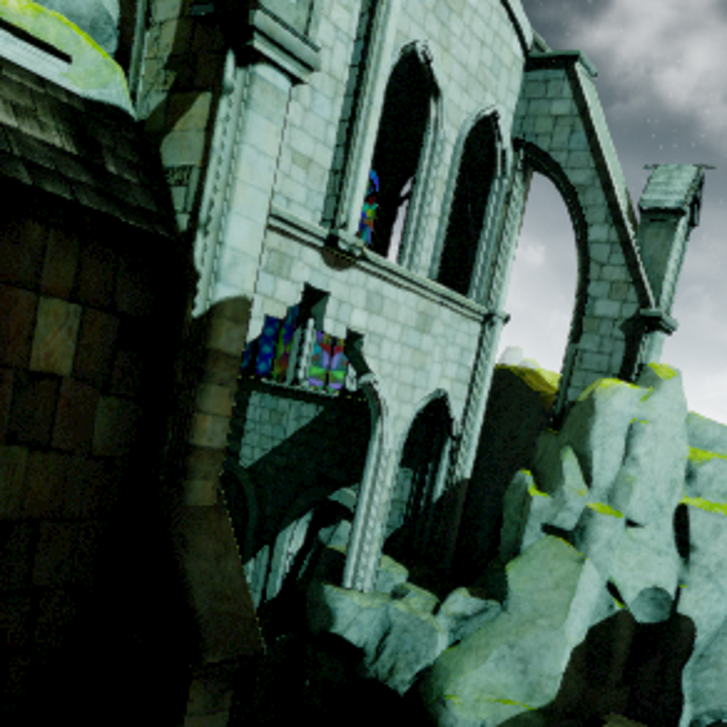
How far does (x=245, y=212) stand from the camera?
373 inches

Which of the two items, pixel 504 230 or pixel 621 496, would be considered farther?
pixel 504 230

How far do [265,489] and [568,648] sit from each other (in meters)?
12.5

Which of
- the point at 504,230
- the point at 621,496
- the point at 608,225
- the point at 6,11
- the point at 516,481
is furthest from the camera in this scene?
the point at 504,230

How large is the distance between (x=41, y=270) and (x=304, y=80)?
350cm

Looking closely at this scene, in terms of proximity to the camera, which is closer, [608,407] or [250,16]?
[250,16]

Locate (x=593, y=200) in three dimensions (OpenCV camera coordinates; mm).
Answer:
(5552, -3727, 19492)

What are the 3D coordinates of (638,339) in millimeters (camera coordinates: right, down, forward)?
(6320, -495, 17989)

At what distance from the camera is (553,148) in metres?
20.5

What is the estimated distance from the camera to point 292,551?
24104mm

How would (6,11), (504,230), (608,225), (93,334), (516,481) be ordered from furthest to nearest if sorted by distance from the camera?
(504,230)
(608,225)
(516,481)
(6,11)
(93,334)

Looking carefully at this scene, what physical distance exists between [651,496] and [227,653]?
37.6 feet

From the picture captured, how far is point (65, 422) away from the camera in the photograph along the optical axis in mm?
8908

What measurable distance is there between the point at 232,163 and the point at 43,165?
1.80 m

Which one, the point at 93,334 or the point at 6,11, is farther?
the point at 6,11

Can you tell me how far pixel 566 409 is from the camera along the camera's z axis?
18.2 meters

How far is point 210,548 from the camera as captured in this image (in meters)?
9.07

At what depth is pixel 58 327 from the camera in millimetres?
8808

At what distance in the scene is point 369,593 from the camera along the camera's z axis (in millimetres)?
18651

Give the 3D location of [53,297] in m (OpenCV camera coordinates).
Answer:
(-2.98, -0.53, 8.76)

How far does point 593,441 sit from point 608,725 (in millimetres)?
5983

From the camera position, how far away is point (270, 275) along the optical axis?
15.8 m

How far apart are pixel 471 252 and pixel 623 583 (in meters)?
9.61
